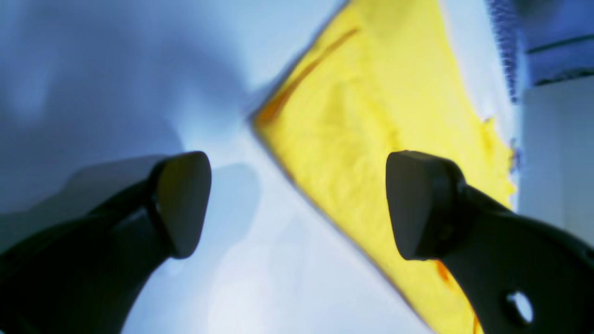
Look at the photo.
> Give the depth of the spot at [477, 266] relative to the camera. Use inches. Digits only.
2.5
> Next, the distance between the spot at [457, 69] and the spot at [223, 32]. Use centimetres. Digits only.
38.7
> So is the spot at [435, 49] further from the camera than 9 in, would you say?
yes
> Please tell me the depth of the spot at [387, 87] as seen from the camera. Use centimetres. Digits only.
25.1
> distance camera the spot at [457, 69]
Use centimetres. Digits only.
39.1
